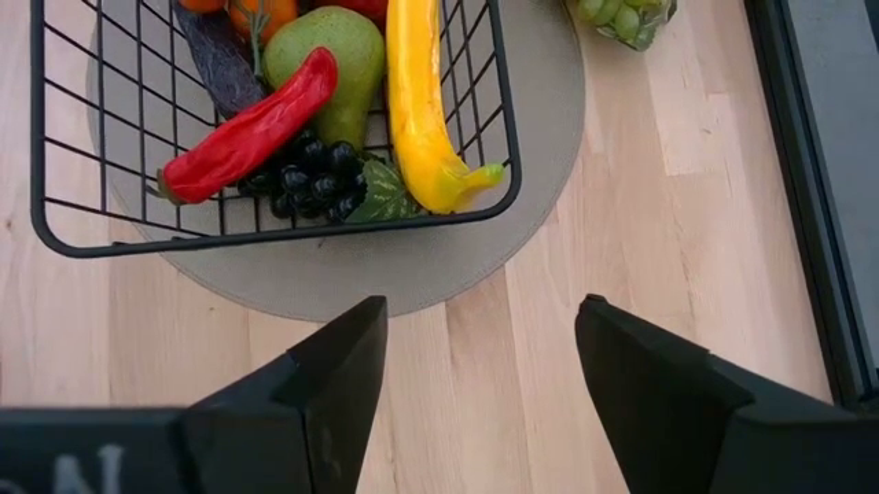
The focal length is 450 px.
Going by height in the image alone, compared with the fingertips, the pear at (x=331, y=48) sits higher.
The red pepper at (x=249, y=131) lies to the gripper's left.
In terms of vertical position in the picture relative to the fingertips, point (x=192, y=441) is further down.
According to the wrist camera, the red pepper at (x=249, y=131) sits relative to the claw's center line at 2.8 centimeters up.
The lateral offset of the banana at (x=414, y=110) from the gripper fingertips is 2.5 centimeters to the left.
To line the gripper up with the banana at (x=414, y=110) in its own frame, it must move 3.8 centimeters up.
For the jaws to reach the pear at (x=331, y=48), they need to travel 7.8 centimeters to the left, 7.4 centimeters up and 20.6 centimeters forward.
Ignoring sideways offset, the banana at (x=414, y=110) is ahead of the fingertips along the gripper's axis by 18.0 centimeters.
